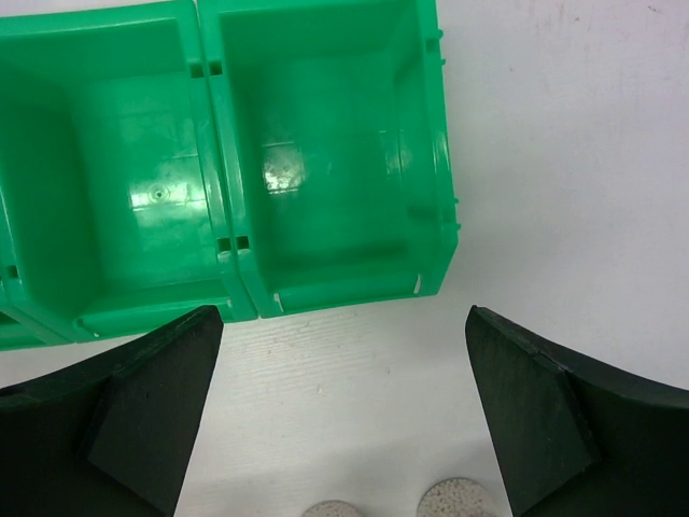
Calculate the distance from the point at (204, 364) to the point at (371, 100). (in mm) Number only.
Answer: 222
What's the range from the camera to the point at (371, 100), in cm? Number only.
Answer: 29.1
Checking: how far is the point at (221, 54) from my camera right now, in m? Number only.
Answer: 0.210
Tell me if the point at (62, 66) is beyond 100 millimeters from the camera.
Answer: Yes
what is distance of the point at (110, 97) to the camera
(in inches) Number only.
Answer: 11.0
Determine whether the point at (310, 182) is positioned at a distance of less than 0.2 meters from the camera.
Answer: No
